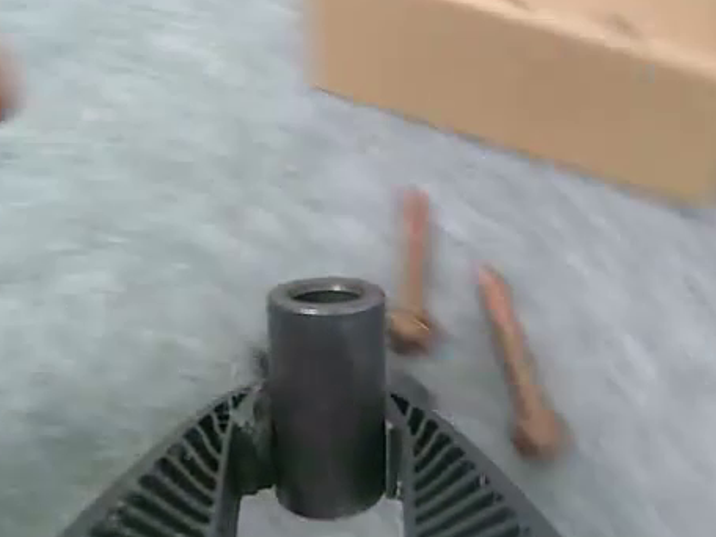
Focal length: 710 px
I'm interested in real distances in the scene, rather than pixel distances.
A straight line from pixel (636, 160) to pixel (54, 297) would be 0.242 metres long.
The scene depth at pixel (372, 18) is 0.296 metres.
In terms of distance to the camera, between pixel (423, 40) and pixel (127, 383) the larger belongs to pixel (423, 40).
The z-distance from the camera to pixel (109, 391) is 0.253 metres.
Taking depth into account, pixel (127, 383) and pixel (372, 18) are 0.175 metres apart.
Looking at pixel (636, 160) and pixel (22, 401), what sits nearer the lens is pixel (22, 401).
